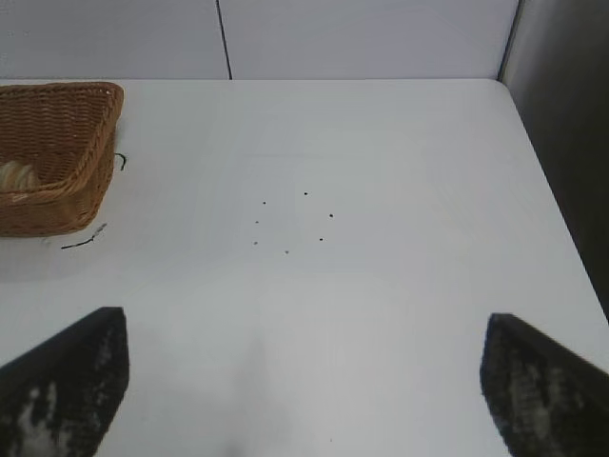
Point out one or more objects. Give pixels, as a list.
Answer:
- basket (48, 204)

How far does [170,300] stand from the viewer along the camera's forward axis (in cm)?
42.8

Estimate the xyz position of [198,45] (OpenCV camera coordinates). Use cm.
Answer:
(-15.4, -24.3, 69.2)

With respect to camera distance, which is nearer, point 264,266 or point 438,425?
point 438,425

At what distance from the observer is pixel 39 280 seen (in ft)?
1.451

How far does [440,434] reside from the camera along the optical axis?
340 mm

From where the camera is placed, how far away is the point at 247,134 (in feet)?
2.020

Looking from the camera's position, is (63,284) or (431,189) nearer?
(63,284)

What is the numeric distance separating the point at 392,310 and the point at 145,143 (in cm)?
36.8

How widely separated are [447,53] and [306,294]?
442 millimetres

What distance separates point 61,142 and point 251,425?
433mm

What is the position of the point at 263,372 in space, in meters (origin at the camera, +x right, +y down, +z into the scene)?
(-0.034, 0.119, 0.377)

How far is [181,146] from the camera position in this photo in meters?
0.595

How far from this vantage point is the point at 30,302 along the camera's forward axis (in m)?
0.425

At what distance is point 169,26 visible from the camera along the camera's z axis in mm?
674

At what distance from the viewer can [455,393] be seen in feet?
1.191

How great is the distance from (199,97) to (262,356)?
422mm

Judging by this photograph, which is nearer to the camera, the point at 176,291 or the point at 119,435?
the point at 119,435
